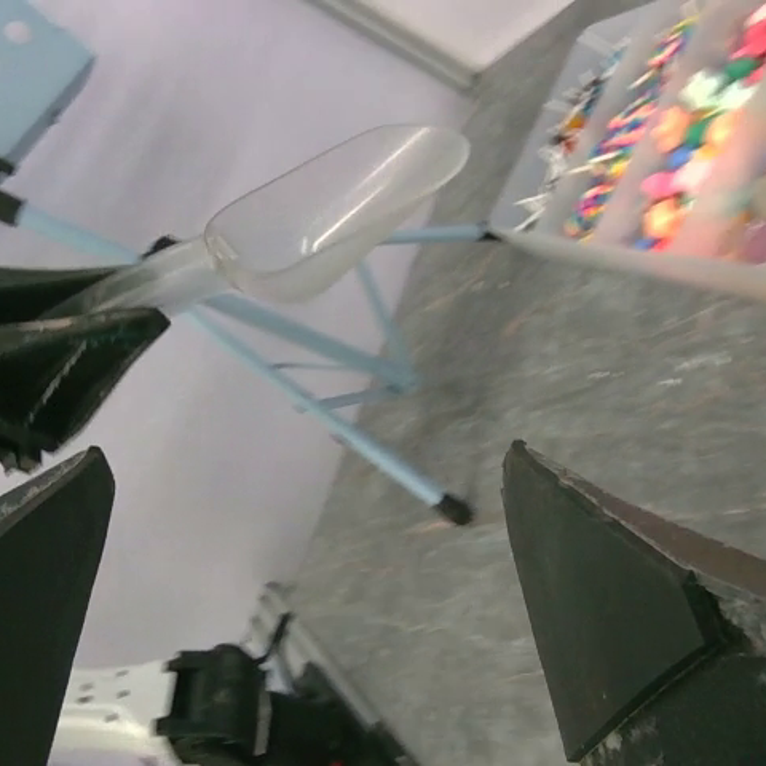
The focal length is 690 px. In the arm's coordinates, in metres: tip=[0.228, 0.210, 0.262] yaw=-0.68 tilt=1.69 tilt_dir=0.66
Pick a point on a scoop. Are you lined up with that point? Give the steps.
Scoop: pixel (343, 192)
Going straight down, the gripper lands: right of the picture
Error right in the picture ≈ 0.008 m (as if seen from straight overhead; perspective puts the point's pixel left of the landing spot)
Error up in the picture ≈ 0.157 m
Picture right, in the arm's axes = (cos(yaw), sin(yaw)) = (cos(-0.68), sin(-0.68)) = (0.778, -0.629)
Picture up, in the arm's axes = (-sin(yaw), cos(yaw)) = (0.629, 0.778)
Move = error right × picture right + error up × picture up = 0.008 × (0.778, -0.629) + 0.157 × (0.629, 0.778) = (0.105, 0.117) m
New position = tip + move = (0.228, 0.210) + (0.105, 0.117) = (0.333, 0.327) m
Distance to move = √(0.105² + 0.117²) = 0.157 m
Lined up (within 0.02 m)? 0.157 ≥ 0.02, so no
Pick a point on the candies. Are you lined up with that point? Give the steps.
Candies: pixel (698, 134)
Going straight down, the gripper lands: right of the picture
Error right in the picture ≈ 0.092 m (as if seen from straight overhead; perspective puts the point's pixel left of the landing spot)
Error up in the picture ≈ 0.296 m
Picture right, in the arm's axes = (cos(yaw), sin(yaw)) = (cos(-0.68), sin(-0.68)) = (0.778, -0.629)
Picture up, in the arm's axes = (-sin(yaw), cos(yaw)) = (0.629, 0.778)
Move = error right × picture right + error up × picture up = 0.092 × (0.778, -0.629) + 0.296 × (0.629, 0.778) = (0.258, 0.172) m
New position = tip + move = (0.228, 0.210) + (0.258, 0.172) = (0.486, 0.382) m
Distance to move = √(0.258² + 0.172²) = 0.310 m
Lined up (within 0.02 m)? 0.310 ≥ 0.02, so no
